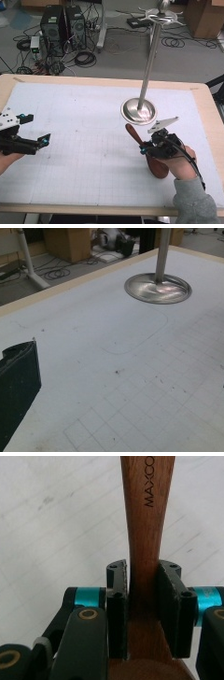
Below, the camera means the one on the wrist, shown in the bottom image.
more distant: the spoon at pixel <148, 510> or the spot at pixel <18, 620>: spot at pixel <18, 620>
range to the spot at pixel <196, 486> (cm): 19.3
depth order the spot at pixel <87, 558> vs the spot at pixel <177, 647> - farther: spot at pixel <87, 558>
